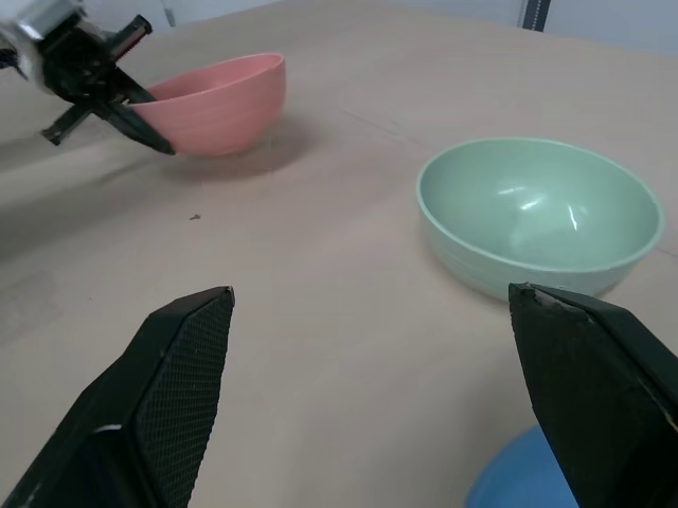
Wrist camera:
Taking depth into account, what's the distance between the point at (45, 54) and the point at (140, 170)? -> 10.5 cm
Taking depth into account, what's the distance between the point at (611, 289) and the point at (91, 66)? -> 39.8 cm
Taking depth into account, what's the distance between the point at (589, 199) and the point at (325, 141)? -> 21.6 cm
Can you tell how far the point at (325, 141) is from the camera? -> 37.8 cm
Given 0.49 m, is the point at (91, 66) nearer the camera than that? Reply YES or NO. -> YES
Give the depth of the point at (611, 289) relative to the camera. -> 22.6 cm
